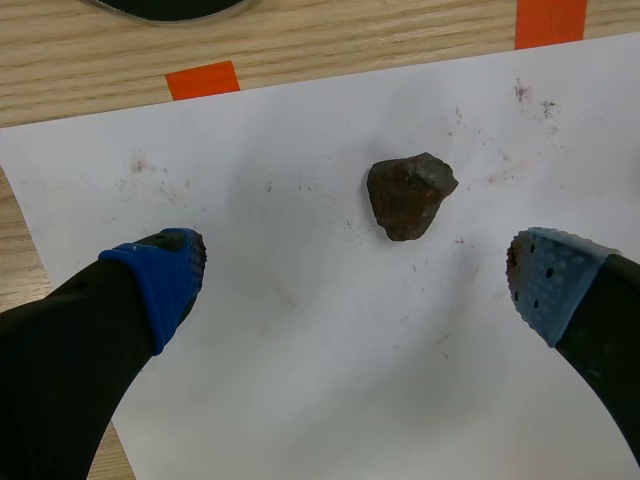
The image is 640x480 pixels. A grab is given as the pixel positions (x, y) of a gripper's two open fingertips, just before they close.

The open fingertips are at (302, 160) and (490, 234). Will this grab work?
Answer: Yes

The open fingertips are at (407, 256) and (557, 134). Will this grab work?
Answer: No

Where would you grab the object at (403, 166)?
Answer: [[346, 240], [469, 136]]

